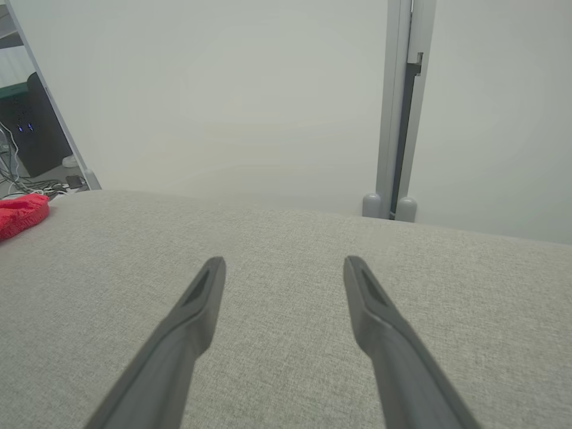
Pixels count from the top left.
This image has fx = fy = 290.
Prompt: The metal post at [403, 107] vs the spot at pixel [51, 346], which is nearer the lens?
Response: spot at pixel [51, 346]

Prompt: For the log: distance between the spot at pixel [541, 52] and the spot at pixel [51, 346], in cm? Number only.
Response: 69.1

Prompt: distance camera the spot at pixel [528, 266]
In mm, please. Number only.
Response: 254

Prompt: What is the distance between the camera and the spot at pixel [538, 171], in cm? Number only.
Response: 51.4

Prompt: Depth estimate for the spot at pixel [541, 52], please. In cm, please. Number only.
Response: 43.9

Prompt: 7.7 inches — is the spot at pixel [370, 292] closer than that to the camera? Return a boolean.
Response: True

